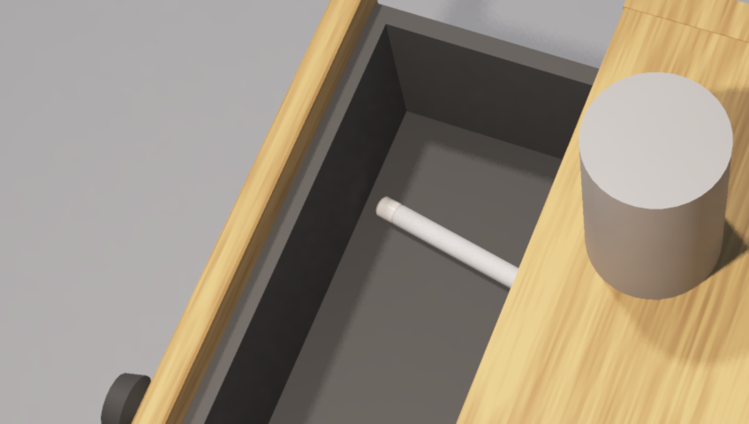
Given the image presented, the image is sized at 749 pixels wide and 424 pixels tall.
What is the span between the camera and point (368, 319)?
80.5cm

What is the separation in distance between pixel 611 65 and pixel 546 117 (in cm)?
8.5

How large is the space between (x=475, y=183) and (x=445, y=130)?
3.0 centimetres

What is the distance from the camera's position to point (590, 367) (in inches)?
26.12

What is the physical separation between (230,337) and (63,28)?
511 millimetres

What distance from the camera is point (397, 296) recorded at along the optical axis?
0.808m

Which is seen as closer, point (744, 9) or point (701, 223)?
point (701, 223)

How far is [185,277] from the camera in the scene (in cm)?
110.5

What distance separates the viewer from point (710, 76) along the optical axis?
27.73 inches

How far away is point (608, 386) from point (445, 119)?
0.688ft

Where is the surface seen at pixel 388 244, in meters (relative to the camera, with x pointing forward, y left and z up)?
(0.819, -0.006, -0.014)

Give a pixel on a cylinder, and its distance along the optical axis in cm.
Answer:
[654, 184], 60.3 cm

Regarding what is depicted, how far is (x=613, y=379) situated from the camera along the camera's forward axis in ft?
2.167

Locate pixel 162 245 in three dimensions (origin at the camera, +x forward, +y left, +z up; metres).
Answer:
(1.116, 0.126, -0.020)

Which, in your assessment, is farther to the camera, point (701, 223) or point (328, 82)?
point (328, 82)

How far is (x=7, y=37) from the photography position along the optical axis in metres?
1.189

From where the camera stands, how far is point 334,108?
0.760 meters

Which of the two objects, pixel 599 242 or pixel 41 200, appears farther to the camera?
pixel 41 200
